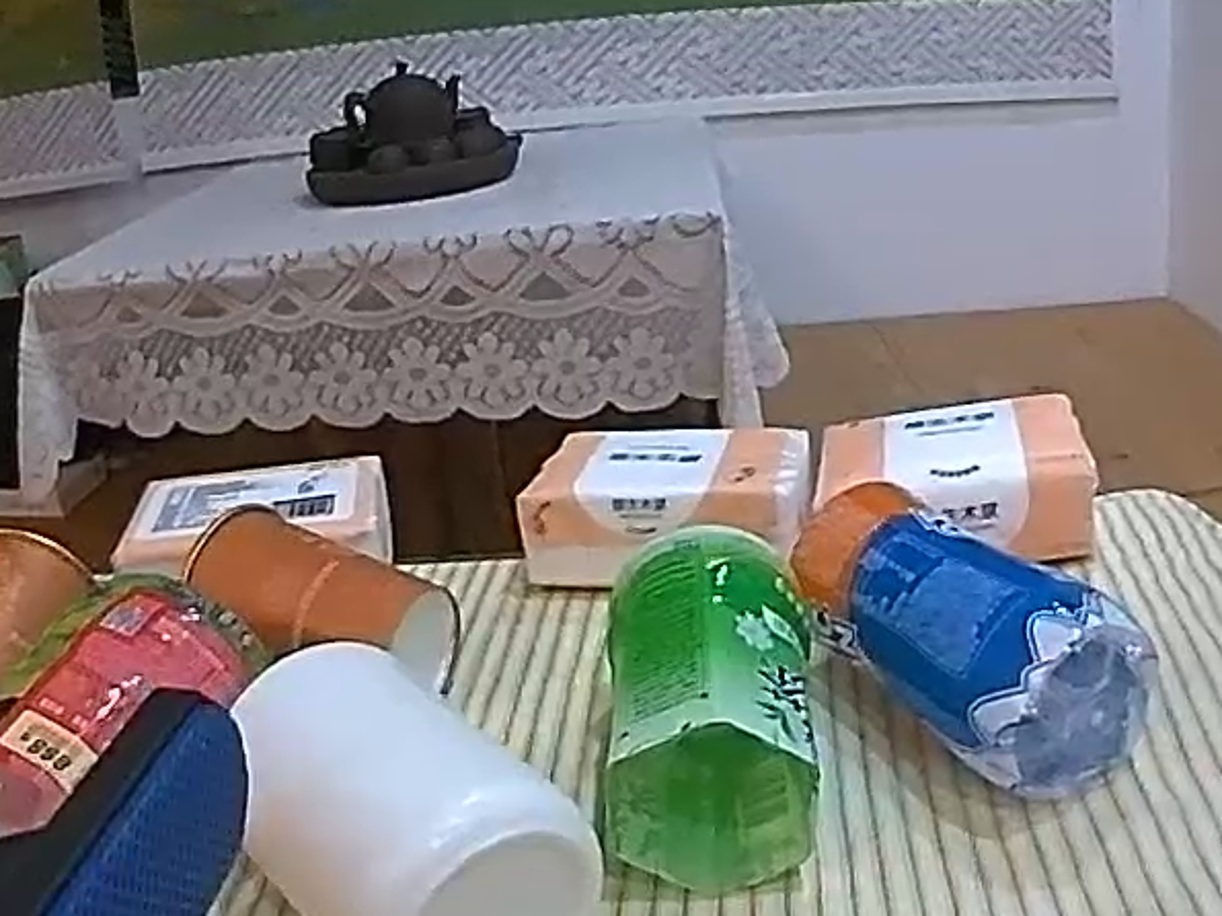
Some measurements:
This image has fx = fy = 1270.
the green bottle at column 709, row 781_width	5.4 cm.
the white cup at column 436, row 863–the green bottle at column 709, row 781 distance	8.6 cm.
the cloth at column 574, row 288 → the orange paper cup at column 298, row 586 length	76.3 cm.
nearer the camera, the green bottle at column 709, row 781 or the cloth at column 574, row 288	The green bottle.
